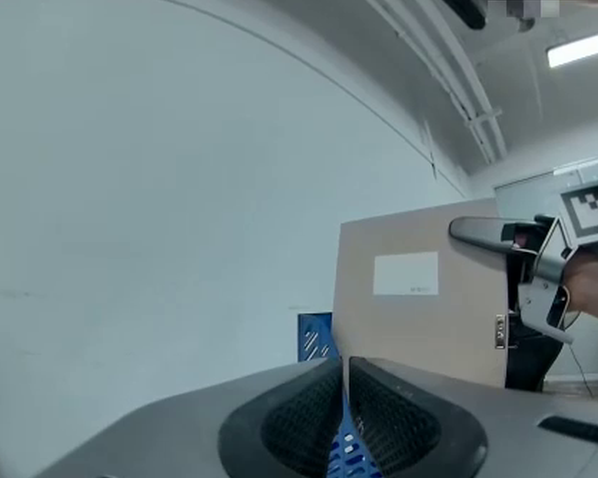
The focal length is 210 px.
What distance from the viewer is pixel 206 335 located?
50.0 cm

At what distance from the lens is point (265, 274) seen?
62.3cm

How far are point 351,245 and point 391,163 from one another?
103.6cm

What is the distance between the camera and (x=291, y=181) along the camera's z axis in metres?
0.740

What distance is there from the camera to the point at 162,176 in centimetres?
51.7

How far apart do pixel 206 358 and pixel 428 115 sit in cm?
270.6

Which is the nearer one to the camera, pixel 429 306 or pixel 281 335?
pixel 429 306

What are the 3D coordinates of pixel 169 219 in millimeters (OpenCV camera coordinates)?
(-319, -50, 511)

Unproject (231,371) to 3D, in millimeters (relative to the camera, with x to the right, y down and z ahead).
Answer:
(-187, 338, 505)

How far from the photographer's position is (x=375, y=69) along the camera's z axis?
1447mm

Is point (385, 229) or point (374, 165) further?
point (374, 165)

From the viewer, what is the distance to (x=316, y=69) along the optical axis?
0.945 metres

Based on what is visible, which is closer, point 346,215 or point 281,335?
point 281,335

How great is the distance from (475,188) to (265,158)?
2.986 metres

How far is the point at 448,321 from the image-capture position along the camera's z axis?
0.663ft

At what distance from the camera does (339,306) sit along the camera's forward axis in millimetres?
318

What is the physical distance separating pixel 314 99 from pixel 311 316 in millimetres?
933

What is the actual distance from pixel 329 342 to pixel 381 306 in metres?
0.097

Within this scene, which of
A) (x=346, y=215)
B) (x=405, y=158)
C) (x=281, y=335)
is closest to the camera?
(x=281, y=335)

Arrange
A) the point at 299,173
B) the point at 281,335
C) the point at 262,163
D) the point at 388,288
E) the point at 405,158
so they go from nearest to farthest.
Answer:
the point at 388,288
the point at 281,335
the point at 262,163
the point at 299,173
the point at 405,158

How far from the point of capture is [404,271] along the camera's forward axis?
0.260 metres

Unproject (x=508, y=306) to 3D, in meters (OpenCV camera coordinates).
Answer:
(0.224, 0.071, 0.160)

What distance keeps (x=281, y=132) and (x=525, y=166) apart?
304.5 centimetres
